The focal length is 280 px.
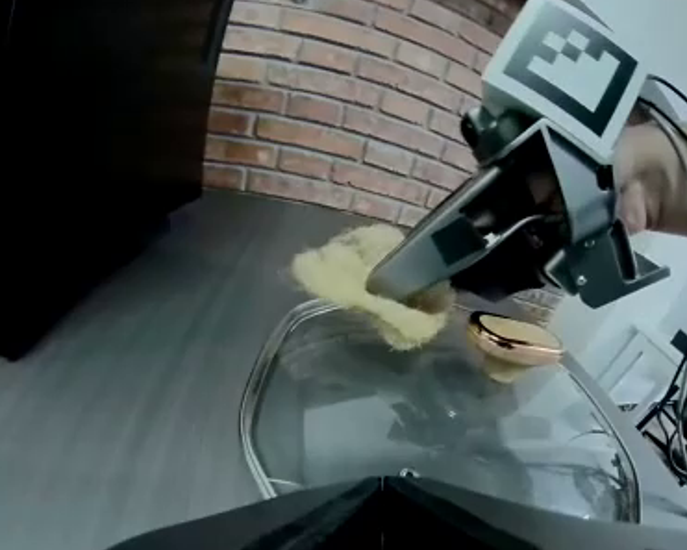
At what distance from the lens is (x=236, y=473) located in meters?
0.107

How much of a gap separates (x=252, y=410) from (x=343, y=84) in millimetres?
652

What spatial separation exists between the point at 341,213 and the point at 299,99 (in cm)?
26.7

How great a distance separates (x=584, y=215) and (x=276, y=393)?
191 millimetres

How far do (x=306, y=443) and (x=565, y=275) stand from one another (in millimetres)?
174

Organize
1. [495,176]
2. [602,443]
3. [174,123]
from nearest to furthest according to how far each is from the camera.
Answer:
1. [495,176]
2. [602,443]
3. [174,123]

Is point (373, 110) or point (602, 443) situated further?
point (373, 110)

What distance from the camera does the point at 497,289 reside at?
17.2 cm

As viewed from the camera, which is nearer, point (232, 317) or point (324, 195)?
point (232, 317)

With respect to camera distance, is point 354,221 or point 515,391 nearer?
point 515,391

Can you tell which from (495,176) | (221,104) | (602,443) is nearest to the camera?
(495,176)

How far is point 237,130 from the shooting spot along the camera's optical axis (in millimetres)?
592

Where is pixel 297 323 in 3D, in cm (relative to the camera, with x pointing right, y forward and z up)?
(-3.8, 22.5, -3.8)

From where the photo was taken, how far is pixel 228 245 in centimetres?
35.2

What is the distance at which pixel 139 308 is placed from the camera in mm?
204

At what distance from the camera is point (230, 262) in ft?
1.015

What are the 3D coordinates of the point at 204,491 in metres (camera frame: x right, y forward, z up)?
(-0.066, 0.095, -0.091)

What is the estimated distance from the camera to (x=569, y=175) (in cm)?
10.2

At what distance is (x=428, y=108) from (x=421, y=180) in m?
0.169

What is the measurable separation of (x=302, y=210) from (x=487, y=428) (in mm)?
541

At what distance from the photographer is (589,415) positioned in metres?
0.185

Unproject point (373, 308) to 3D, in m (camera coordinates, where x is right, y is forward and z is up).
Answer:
(0.017, 0.158, -0.019)

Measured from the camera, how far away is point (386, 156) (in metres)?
0.644
